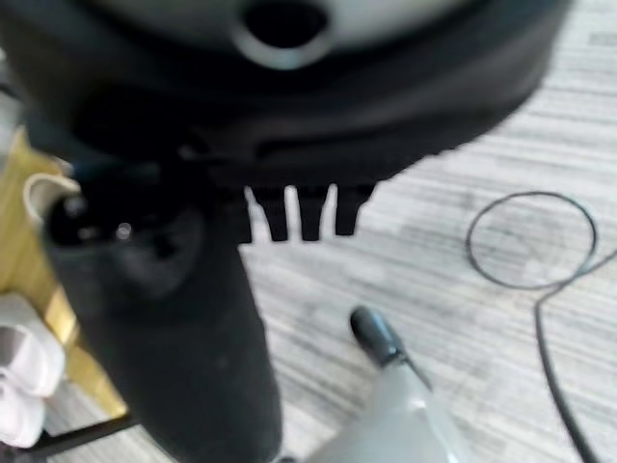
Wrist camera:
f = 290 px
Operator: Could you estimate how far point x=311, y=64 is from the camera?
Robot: 4.4 cm
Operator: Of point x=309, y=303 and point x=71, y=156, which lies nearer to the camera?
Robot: Point x=71, y=156
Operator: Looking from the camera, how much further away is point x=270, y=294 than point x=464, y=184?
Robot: 11.5 cm
